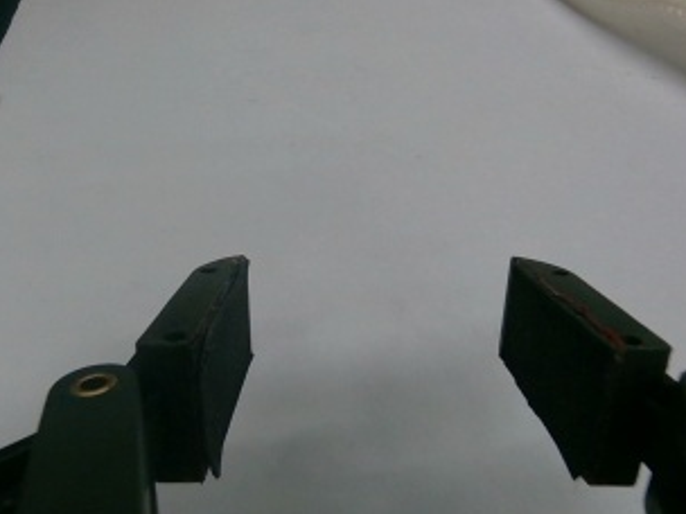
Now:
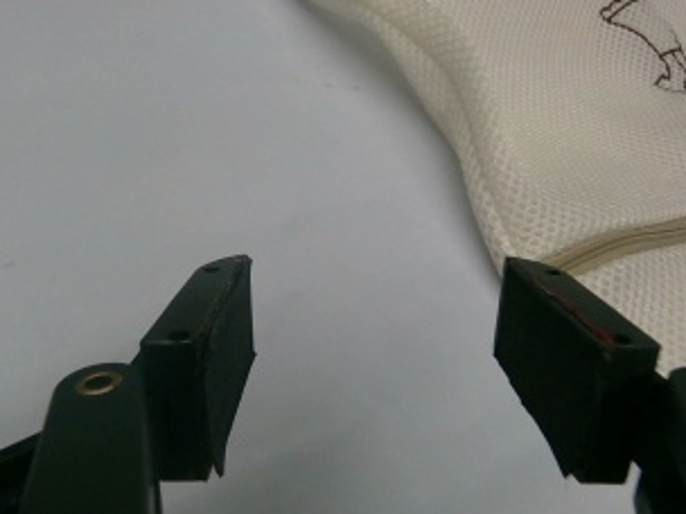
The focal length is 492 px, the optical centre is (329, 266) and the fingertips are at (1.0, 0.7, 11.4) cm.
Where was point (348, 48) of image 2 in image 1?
[639, 48]
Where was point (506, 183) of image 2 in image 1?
out of view
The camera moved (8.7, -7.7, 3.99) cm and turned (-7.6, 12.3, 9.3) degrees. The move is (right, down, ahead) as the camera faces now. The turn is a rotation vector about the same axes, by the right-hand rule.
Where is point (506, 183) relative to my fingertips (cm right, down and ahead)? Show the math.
Same point in image 1: out of view, so can't triangulate
Depth ≈ 20.2 cm
Right of the camera = (x - centre x) * depth / focal length = (506 - 329) * 20.2 / 492 = 7.3 cm
Down from the camera = (y - centre y) * depth / focal length = (183 - 266) * 20.2 / 492 = -3.4 cm
Offset = (right, down, depth) - fingertips = (7.3, -3.4, 20.2) - (1.0, 0.7, 11.4) = (6.3, -4.1, 8.8) cm
Is that point where the fingertips would close? no
